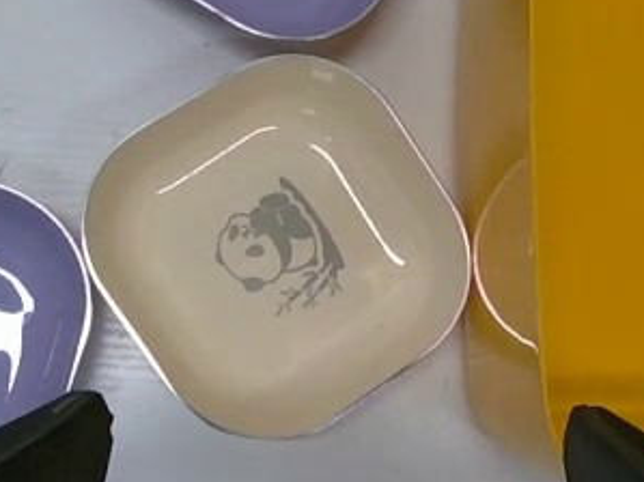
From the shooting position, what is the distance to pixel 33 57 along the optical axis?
38.0 centimetres

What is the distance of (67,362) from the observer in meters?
0.343

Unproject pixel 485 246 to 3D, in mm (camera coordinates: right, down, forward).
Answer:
(68, 2, 349)

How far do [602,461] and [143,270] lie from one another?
0.278 meters

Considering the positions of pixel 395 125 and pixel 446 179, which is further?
pixel 446 179

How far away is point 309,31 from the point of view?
1.304ft

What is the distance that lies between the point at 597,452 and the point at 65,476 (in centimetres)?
8.2

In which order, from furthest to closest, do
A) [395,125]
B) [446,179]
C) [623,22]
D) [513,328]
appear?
1. [623,22]
2. [446,179]
3. [395,125]
4. [513,328]

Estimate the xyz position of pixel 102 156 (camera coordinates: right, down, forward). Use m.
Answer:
(-0.095, -0.036, 0.378)

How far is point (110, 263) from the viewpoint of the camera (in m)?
0.362

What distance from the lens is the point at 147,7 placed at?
39.2 cm

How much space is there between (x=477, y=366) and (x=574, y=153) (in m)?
0.118

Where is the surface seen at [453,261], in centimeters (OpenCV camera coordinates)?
(5.8, 0.9, 37.4)

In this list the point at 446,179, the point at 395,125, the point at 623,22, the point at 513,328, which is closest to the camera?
the point at 513,328

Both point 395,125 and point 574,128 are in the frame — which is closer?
point 395,125

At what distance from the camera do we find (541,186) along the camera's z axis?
0.409 metres

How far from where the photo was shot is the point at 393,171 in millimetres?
387

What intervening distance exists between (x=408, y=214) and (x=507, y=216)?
0.261 ft

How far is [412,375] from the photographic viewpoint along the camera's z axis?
385 mm

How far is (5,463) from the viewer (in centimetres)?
11.0

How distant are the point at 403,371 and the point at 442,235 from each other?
0.209 ft

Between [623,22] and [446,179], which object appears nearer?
[446,179]

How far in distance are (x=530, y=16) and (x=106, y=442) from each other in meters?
0.217
